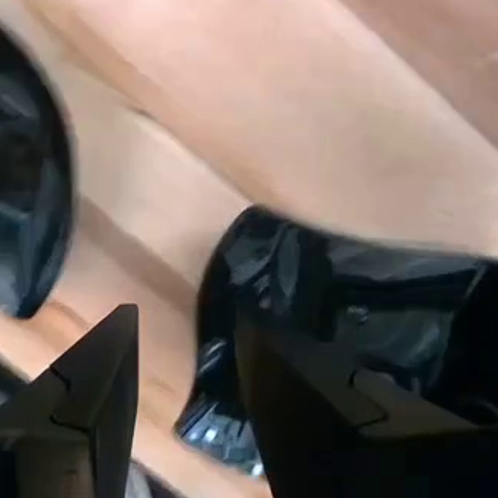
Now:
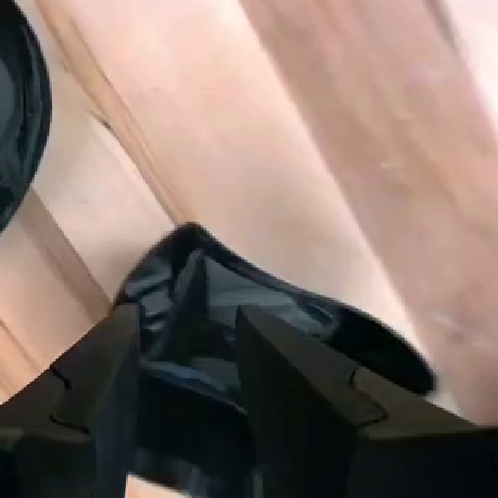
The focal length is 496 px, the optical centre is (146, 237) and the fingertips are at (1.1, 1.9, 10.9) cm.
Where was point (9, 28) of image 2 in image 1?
[4, 48]
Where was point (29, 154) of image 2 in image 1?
[67, 170]
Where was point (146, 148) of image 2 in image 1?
[194, 125]
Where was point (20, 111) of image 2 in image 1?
[49, 129]
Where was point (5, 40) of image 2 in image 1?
[5, 62]
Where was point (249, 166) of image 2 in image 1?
[321, 110]
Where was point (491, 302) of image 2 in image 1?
out of view
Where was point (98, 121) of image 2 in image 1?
[133, 111]
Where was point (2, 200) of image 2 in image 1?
[57, 227]
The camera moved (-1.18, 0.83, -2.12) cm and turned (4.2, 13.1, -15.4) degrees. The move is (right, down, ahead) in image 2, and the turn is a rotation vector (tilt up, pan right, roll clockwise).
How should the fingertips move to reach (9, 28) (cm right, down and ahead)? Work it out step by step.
Same point in image 1: (4, 48)
Lens distortion: small
Without the rotation = (4, 48) rotated by (-4.2, -13.1, 15.4) degrees = (-66, 27)
Parallax in x = -66 − 9 = -75 px
Pixels from centre = -66 − 146 = -212 px
Depth = (focal length × move right − pixels from centre × move ahead) / parallax = (496 × (-1.18) − (-212) × (-2.12)) / (-75) = (-585.28 − 449.44) / (-75) = -1034.72 / (-75) = 13.8 cm
Right of the camera = (x − centre x) × depth / focal length = (9 − 146) × 13.8 / 496 = -3.8 cm
Down from the camera = (y − centre y) × depth / focal length = (28 − 237) × 13.8 / 496 = -5.8 cm
From the fingertips = (right, down, depth) − fingertips = (-3.8, -5.8, 13.8) − (1.1, 1.9, 10.9) = (-4.9, -7.7, 2.9) cm
Between the fingers? no
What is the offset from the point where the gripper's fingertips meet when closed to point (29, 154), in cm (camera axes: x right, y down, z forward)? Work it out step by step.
Same point in image 1: (67, 170)
Lens distortion: small
Without the rotation = (67, 170) rotated by (-4.2, -13.1, 15.4) degrees = (-36, 168)
Parallax in x = -36 − 29 = -65 px
Pixels from centre = -36 − 146 = -182 px
Depth = (focal length × move right − pixels from centre × move ahead) / parallax = (496 × (-1.18) − (-182) × (-2.12)) / (-65) = (-585.28 − 385.84) / (-65) = -971.12 / (-65) = 14.9 cm
Right of the camera = (x − centre x) × depth / focal length = (29 − 146) × 14.9 / 496 = -3.5 cm
Down from the camera = (y − centre y) × depth / focal length = (154 − 237) × 14.9 / 496 = -2.5 cm
From the fingertips = (right, down, depth) − fingertips = (-3.5, -2.5, 14.9) − (1.1, 1.9, 10.9) = (-4.6, -4.4, 4.0) cm
Between the fingers? no
